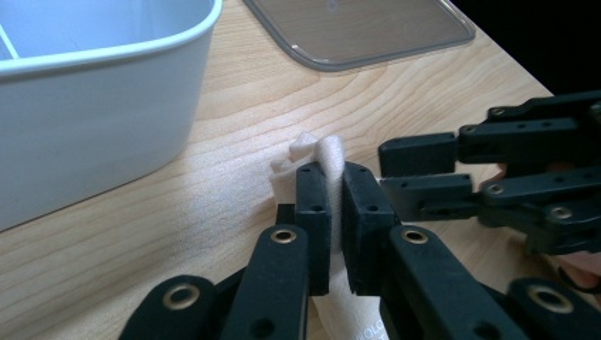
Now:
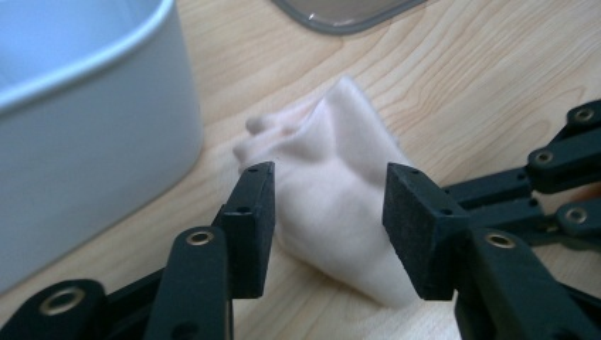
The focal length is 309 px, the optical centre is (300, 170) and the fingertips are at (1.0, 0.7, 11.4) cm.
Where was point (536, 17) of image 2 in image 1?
[464, 95]
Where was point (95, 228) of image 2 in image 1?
[69, 199]
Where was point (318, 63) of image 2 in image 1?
[297, 89]
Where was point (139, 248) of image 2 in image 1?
[109, 227]
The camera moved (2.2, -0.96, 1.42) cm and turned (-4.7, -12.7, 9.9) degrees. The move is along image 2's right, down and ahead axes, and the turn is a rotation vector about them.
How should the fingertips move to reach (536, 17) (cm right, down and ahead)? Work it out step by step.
In image 1: (464, 95)
Lens distortion: small
Corrected for the turn = (464, 95) rotated by (4.7, 12.7, -9.9) degrees = (550, 14)
Shift in x = 550 - 536 = 14 px
Pixels from centre = 550 - 300 = 250 px
Depth = (focal length * move right - pixels from centre * move ahead) / shift = (309 * 2.2 - 250 * 1.42) / 14 = (679.8 - 355) / 14 = 324.8 / 14 = 23.2 cm
Right of the camera: about 17.9 cm
Down from the camera: about -11.6 cm
Offset = (right, down, depth) - fingertips = (17.9, -11.6, 23.2) - (1.0, 0.7, 11.4) = (16.9, -12.3, 11.8) cm
Would closing now pinch that exact spot? no
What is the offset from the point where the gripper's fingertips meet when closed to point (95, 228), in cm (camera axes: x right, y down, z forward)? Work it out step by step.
In image 1: (69, 199)
Lens distortion: small
Corrected for the turn = (69, 199) rotated by (4.7, 12.7, -9.9) degrees = (168, 200)
Shift in x = 168 - 95 = 73 px
Pixels from centre = 168 - 300 = -132 px
Depth = (focal length * move right - pixels from centre * move ahead) / shift = (309 * 2.2 - (-132) * 1.42) / 73 = (679.8 - (-187.44)) / 73 = 867.24 / 73 = 11.9 cm
Right of the camera = (x - centre x) * depth / focal length = (95 - 300) * 11.9 / 309 = -7.9 cm
Down from the camera = (y - centre y) * depth / focal length = (228 - 170) * 11.9 / 309 = 2.2 cm
Offset = (right, down, depth) - fingertips = (-7.9, 2.2, 11.9) - (1.0, 0.7, 11.4) = (-8.9, 1.5, 0.5) cm
Would closing now pinch that exact spot? no
